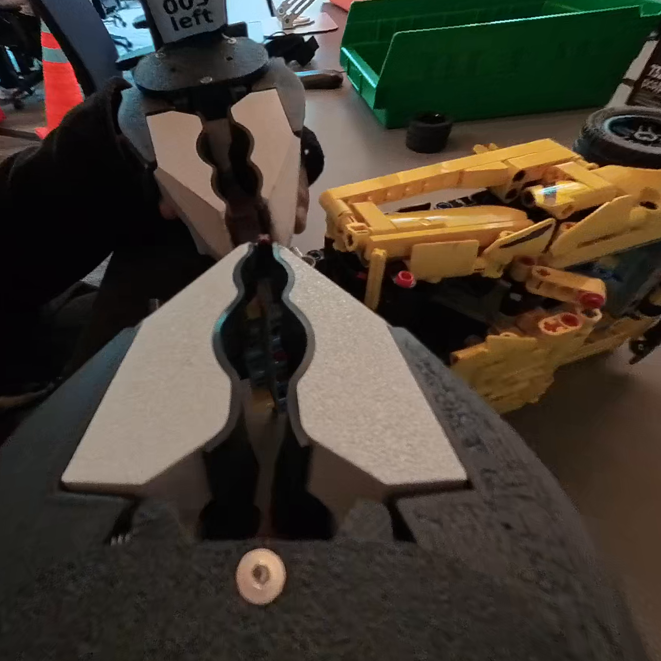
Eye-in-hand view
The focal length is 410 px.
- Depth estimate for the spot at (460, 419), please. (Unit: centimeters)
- Around 8.0 cm.
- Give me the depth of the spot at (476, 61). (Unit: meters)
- 0.441 m, roughly.
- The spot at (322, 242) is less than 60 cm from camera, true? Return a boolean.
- true
